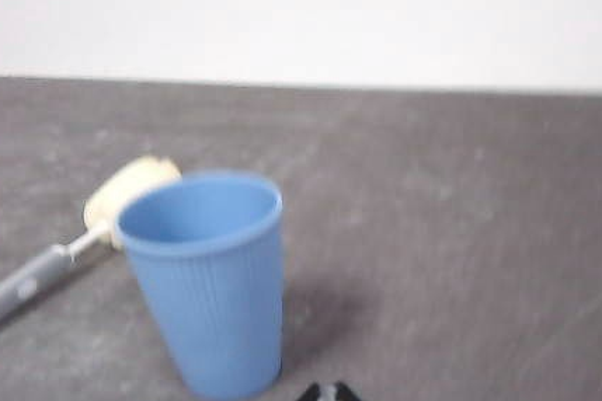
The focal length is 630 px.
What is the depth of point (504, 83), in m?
0.72
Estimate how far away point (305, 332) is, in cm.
39.1
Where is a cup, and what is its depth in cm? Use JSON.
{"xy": [222, 313], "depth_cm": 30.7}
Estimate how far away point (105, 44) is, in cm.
85.7
